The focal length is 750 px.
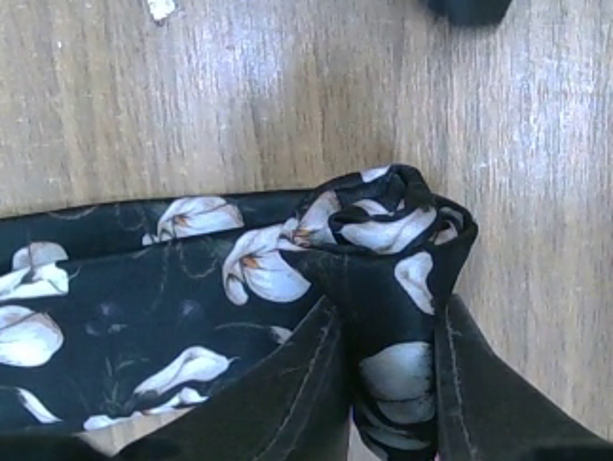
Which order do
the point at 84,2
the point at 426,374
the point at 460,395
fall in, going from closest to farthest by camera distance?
the point at 460,395
the point at 426,374
the point at 84,2

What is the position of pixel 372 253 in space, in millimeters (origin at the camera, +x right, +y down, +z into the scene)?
(11, 4, 119)

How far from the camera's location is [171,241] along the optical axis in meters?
0.149

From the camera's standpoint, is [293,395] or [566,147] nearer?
[293,395]

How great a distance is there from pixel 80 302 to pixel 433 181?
7.3cm

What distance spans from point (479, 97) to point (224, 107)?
5.0 centimetres

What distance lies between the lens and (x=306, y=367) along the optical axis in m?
0.104

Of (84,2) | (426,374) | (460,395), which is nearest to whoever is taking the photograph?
(460,395)

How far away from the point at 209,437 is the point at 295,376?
0.070 feet

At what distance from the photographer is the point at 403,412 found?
0.394 ft

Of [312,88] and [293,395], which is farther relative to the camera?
[312,88]

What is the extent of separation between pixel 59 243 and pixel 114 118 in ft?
0.089

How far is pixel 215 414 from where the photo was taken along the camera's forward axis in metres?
0.089

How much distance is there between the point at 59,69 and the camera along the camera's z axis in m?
0.150

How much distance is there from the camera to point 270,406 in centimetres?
9.0

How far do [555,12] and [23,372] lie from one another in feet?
0.418

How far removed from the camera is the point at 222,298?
0.488 ft

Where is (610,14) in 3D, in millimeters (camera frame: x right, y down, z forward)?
(59, -43, 138)

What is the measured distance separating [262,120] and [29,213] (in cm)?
5.1

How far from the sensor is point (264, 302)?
0.148 m

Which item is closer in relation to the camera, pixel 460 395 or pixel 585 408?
pixel 460 395

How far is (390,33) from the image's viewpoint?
14.3 centimetres

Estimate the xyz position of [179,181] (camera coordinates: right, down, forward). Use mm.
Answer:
(-25, -10, 155)
